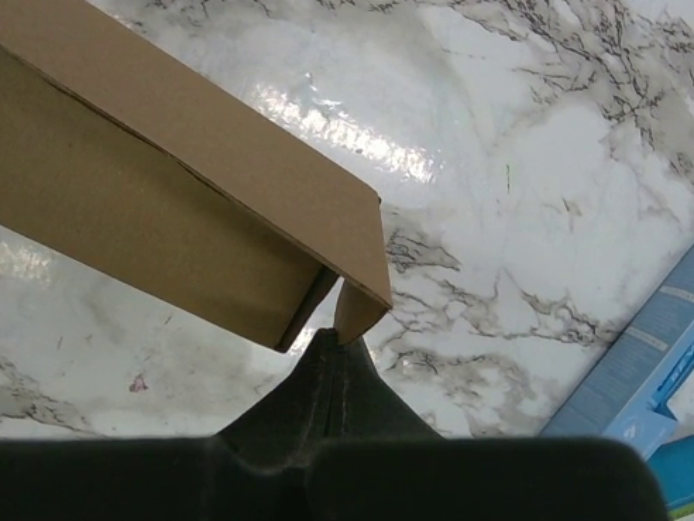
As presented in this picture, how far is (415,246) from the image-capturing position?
0.258 meters

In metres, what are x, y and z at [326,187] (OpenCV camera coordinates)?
(-0.005, -0.017, 0.133)

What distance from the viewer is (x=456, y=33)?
0.790 feet

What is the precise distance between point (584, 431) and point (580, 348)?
44 mm

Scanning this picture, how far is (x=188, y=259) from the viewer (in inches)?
5.48

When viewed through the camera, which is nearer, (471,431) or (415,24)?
(415,24)

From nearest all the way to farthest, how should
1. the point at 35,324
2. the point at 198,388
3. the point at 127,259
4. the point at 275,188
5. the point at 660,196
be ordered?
the point at 275,188 < the point at 127,259 < the point at 35,324 < the point at 198,388 < the point at 660,196

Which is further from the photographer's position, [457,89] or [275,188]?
[457,89]

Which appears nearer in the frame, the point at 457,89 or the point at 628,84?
the point at 457,89

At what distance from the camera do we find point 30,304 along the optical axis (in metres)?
0.219

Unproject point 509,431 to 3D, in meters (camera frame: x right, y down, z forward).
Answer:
(0.089, 0.093, 0.298)

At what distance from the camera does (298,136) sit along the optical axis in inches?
9.16

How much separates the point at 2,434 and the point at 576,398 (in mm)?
277

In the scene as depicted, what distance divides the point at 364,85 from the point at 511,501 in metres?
0.222

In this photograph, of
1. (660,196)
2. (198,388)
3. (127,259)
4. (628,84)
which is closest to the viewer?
(127,259)

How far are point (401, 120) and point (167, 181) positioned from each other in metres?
0.135

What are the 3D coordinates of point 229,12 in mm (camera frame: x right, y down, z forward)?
(-45, -95, 215)

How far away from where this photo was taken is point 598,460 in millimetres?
33

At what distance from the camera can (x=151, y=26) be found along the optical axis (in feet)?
0.684

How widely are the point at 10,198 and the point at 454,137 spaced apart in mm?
181

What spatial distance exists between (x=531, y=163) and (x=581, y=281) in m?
0.072

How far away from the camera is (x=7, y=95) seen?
0.121 m

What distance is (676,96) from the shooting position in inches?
11.01
